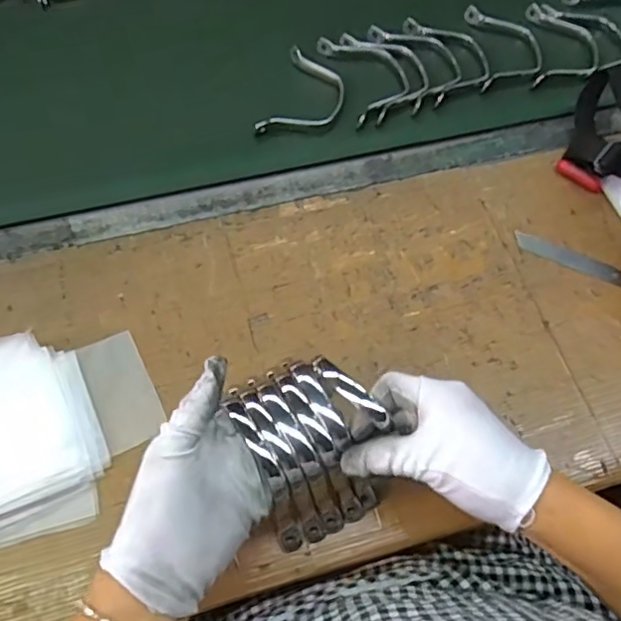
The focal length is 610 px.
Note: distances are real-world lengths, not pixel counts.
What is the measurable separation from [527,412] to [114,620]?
33.0 cm

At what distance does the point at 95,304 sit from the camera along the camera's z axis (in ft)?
1.697

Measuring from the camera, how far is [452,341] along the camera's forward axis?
514mm

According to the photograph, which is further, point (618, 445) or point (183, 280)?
point (183, 280)

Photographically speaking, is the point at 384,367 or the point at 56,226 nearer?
the point at 384,367

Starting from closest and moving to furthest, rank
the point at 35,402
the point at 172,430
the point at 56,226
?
the point at 172,430
the point at 35,402
the point at 56,226

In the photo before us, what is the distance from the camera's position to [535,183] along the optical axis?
594 mm

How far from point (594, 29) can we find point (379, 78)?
261 mm

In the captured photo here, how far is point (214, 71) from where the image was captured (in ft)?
2.273

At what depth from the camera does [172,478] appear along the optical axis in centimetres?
34.1

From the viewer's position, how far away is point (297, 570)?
1.412ft

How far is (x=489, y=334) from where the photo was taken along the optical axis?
51.8cm

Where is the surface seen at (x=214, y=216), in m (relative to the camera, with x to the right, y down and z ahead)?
(-0.089, -0.087, 0.566)

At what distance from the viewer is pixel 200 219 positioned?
1.850 ft

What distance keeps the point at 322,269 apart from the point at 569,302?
21.7 centimetres

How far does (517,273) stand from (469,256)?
4.4cm

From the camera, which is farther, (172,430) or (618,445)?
(618,445)

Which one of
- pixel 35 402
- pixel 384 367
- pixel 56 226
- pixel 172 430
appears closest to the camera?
pixel 172 430

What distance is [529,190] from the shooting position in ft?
1.933

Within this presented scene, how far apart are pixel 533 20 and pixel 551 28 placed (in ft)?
0.076

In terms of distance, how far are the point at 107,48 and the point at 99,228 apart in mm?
266

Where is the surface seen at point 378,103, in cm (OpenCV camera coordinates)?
(7.0, -21.4, 63.3)

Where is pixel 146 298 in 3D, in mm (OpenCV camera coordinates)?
(-139, -11, 522)
